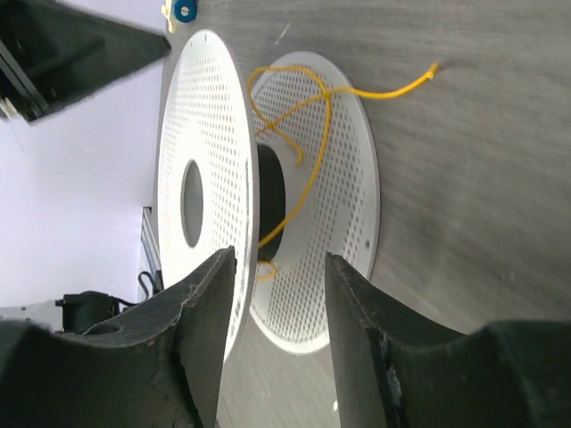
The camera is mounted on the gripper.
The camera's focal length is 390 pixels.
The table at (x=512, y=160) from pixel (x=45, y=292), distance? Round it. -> about 0.92 m
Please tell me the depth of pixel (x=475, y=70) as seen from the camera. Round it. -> about 0.14 m
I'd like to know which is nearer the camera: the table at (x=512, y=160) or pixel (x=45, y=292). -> the table at (x=512, y=160)
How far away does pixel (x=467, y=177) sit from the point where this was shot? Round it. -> about 0.14 m
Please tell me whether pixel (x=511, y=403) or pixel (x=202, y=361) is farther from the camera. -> pixel (x=202, y=361)
